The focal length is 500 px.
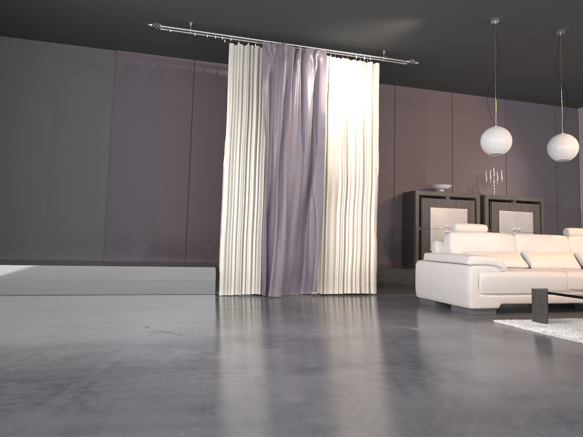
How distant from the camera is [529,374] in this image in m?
2.48

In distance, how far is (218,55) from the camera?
21.6 feet

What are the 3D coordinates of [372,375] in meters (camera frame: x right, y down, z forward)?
(0.38, 0.86, 2.38)

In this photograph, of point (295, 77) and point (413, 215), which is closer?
point (295, 77)

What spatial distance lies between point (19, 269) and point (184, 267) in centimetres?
163

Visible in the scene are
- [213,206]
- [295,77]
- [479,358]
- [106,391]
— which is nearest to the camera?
[106,391]

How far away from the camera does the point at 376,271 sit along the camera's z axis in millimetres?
6043

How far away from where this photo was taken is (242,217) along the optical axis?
561 cm

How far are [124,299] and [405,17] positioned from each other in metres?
4.08

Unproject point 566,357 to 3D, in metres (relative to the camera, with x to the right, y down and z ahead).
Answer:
(1.58, 0.94, 2.90)

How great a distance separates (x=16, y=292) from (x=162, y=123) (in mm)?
2676

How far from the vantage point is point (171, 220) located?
6528mm

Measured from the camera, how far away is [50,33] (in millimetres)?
6010

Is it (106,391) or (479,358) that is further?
(479,358)

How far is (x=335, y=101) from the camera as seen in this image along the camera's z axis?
606 cm

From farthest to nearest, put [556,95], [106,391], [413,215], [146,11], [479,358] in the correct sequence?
[556,95] → [413,215] → [146,11] → [479,358] → [106,391]

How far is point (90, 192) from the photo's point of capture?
629 cm

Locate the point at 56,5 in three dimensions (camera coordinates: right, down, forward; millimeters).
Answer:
(-2459, -1967, 5268)

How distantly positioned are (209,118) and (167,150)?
70 cm

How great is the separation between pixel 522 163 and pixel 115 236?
20.8 ft

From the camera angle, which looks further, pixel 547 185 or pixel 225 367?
pixel 547 185

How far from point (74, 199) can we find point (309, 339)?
4.21 meters

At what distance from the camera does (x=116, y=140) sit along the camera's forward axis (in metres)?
6.41
